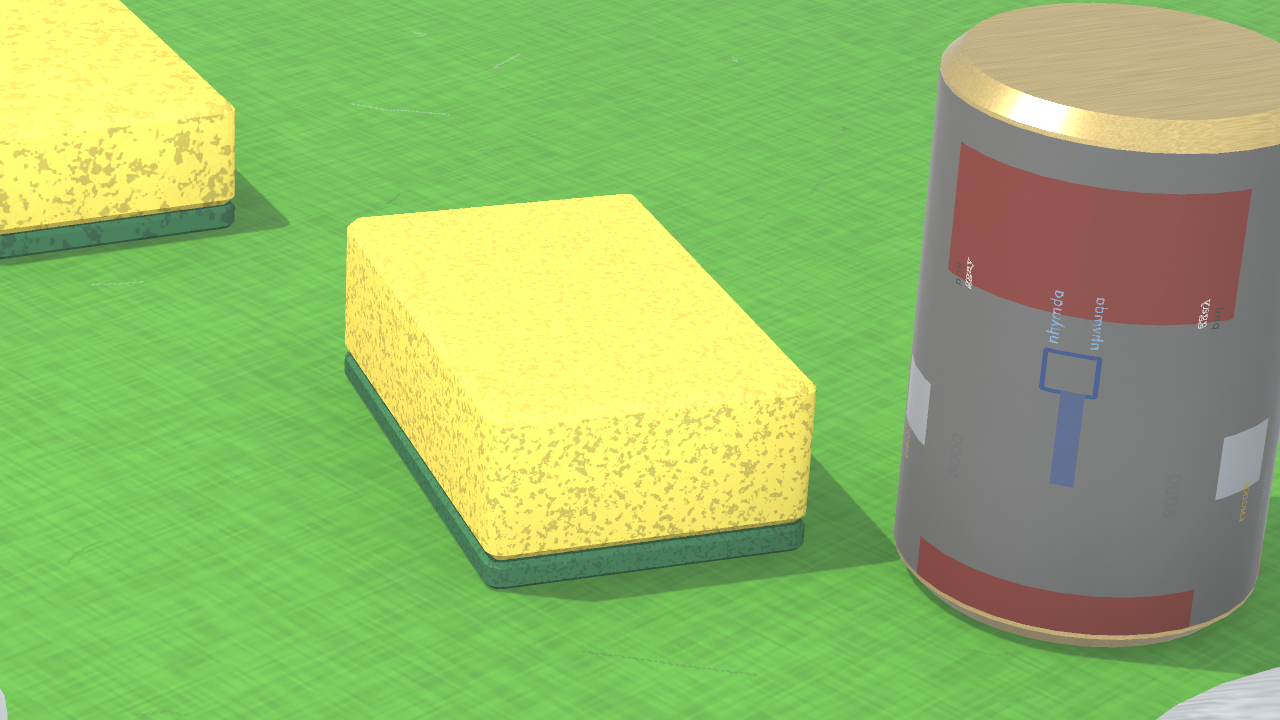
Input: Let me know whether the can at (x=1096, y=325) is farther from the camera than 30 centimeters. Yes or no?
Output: yes
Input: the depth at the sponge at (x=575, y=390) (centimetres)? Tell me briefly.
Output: That's 63.7 centimeters.
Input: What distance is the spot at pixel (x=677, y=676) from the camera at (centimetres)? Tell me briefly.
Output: About 61.3 centimeters from the camera.
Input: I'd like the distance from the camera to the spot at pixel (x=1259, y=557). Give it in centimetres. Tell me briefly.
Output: Its depth is about 64.8 centimeters.
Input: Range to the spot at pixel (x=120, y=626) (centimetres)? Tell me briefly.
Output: The spot at pixel (x=120, y=626) sits about 61.9 centimeters away.
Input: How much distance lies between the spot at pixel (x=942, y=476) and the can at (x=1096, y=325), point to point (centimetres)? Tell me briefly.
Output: About 5.0 centimeters.
